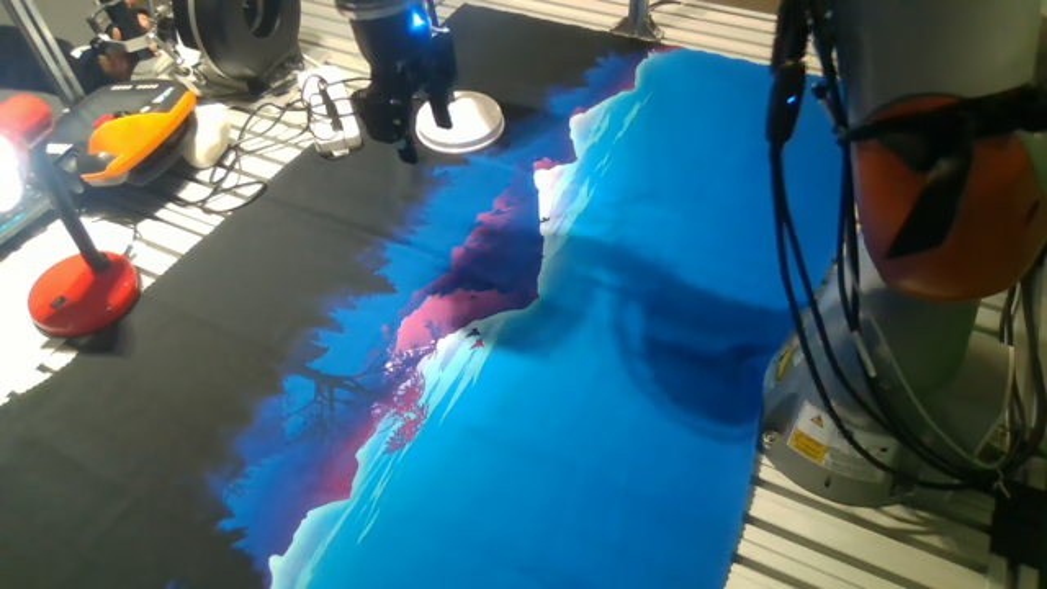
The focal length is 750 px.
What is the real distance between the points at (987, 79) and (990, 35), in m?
0.03
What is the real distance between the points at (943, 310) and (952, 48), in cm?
17.2
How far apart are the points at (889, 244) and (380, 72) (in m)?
0.48
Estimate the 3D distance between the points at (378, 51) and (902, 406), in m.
0.58
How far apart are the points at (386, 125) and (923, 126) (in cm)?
48.6
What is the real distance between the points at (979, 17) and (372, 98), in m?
0.50
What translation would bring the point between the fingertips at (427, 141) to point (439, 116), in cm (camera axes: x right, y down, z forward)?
1.2, -3.0, 1.0
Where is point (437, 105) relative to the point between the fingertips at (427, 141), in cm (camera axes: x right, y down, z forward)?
1.1, -4.0, -0.2
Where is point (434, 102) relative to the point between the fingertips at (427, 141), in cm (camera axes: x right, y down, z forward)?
0.8, -4.3, -0.3
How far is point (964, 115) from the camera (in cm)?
45.8
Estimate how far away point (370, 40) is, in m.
0.71
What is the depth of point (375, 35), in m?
0.71
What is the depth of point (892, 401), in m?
0.66
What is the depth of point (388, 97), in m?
0.78
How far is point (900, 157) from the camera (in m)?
0.49
